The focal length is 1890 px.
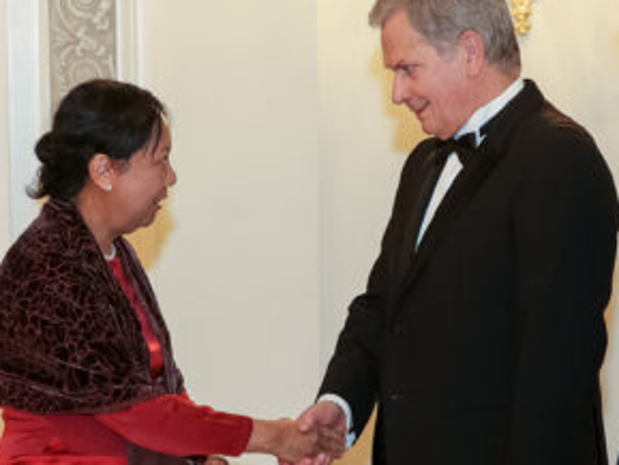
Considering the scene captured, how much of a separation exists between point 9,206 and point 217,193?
62 centimetres

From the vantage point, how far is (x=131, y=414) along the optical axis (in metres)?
3.25

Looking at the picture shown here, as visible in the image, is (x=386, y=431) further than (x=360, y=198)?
No

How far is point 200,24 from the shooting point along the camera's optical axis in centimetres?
499

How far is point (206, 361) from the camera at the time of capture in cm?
504

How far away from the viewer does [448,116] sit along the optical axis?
3.34 m

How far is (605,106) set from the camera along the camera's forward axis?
545 centimetres

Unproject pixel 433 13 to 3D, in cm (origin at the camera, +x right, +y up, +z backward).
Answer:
(21, 38, -328)

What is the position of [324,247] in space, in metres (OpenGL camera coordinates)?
(0.04, -0.04, -5.39)

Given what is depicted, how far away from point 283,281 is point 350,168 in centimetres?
48

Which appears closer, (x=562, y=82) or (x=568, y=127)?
(x=568, y=127)

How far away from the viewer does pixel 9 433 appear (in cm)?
334

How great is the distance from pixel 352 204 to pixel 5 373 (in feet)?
7.36

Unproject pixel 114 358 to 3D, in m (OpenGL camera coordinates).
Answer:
(-0.33, -0.22, -3.23)

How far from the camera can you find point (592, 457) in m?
3.32

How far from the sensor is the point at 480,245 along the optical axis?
3257 millimetres

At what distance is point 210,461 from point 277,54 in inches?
67.5

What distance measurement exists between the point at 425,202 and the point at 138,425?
661 mm

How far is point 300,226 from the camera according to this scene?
5.09 meters

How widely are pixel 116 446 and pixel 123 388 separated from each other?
0.14 m

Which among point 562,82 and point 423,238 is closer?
point 423,238
